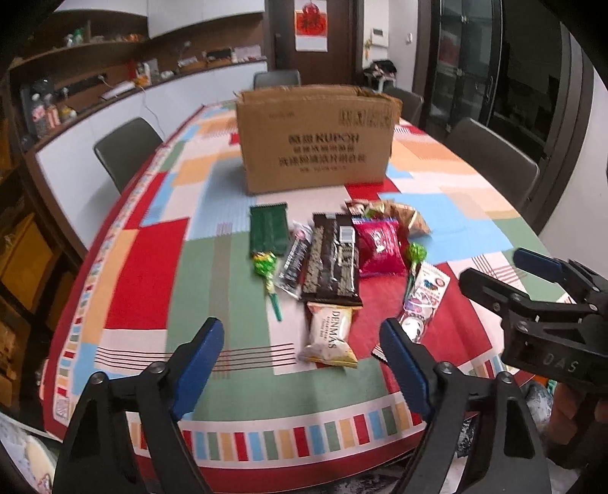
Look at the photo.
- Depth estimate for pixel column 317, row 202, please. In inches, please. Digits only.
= 13.5
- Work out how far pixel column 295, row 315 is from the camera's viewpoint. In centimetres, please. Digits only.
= 22.3
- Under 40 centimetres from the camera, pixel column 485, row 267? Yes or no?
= yes
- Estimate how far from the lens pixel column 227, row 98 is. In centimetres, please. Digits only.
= 163.2
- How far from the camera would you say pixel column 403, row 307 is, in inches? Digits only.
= 8.8
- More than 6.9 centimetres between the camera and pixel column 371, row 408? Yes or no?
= yes
